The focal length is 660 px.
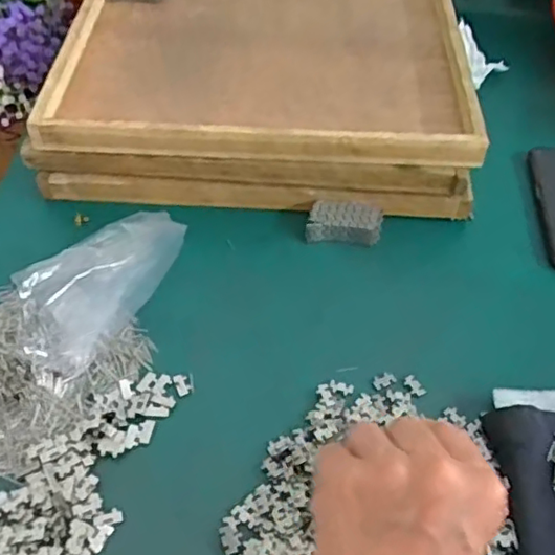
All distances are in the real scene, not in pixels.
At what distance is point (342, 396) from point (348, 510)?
0.22 metres

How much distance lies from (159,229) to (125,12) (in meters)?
0.32

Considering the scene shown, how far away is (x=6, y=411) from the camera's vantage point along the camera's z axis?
1.532 ft

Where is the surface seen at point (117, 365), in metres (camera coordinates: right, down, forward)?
(-0.121, 0.067, 0.501)

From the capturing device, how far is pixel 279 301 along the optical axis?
550 millimetres

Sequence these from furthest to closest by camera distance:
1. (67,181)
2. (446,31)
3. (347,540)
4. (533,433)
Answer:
(446,31) > (67,181) > (533,433) > (347,540)

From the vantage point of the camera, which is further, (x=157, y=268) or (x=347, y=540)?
(x=157, y=268)

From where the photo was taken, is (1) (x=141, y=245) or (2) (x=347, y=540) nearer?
(2) (x=347, y=540)

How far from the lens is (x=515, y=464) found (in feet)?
1.44

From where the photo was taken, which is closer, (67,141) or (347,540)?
(347,540)

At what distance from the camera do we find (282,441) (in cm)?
46.2

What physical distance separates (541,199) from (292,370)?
307mm

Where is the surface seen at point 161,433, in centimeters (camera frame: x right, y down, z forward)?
(-8.2, 11.1, 46.8)

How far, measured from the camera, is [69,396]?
1.562 ft

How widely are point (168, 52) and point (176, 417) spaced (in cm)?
38.5

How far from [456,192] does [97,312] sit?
0.32 m

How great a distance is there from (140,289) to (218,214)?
0.374ft

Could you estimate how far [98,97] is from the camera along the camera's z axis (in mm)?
625

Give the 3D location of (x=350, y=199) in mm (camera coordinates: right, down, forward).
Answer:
(66, -71, 598)

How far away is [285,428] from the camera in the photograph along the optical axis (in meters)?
0.47

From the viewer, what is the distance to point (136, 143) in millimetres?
574

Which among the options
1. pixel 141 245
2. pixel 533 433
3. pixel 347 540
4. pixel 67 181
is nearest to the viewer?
pixel 347 540

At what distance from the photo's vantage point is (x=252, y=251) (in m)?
0.58
